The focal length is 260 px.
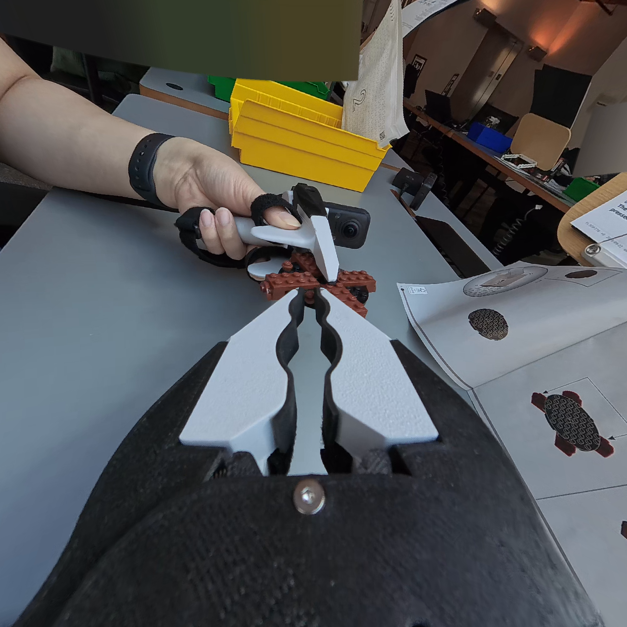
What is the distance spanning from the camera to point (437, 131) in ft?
7.121

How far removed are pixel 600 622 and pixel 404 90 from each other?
5.075 metres

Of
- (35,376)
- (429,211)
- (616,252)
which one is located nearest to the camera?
(35,376)

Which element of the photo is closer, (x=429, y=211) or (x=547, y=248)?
(x=429, y=211)

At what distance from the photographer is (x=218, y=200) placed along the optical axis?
0.760 ft

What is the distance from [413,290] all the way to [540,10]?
25.263 ft

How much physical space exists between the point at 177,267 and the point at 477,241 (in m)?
0.640

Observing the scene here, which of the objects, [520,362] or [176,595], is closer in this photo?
[176,595]

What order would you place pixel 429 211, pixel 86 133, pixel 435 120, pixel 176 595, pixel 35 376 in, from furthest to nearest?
1. pixel 435 120
2. pixel 429 211
3. pixel 86 133
4. pixel 35 376
5. pixel 176 595

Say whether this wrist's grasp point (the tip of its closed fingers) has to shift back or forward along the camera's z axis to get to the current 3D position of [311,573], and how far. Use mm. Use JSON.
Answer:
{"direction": "back", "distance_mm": 112}

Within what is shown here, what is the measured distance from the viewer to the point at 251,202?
0.210 meters

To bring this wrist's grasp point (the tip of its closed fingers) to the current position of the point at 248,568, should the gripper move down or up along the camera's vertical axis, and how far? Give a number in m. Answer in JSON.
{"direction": "down", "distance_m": 0.054}

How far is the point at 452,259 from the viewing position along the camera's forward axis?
0.507 meters

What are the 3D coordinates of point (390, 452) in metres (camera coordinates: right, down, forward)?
(0.018, 0.033, 0.062)

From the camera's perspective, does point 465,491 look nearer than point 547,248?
Yes

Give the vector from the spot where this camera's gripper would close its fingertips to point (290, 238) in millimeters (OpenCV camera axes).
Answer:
(-15, -41, 36)

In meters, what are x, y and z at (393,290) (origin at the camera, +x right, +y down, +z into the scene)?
(0.115, -0.033, 0.377)

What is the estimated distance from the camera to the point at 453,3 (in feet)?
2.559

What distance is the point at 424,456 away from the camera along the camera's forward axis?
0.061 metres

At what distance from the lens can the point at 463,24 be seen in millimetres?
4772

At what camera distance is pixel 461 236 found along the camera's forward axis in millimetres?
604

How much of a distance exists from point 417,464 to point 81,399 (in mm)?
216

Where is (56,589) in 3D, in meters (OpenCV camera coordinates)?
(-0.041, 0.045, 0.043)

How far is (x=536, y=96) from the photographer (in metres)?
1.528

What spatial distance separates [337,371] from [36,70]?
4.246 ft

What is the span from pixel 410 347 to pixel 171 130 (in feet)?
1.837

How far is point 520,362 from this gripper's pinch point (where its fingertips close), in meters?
0.237
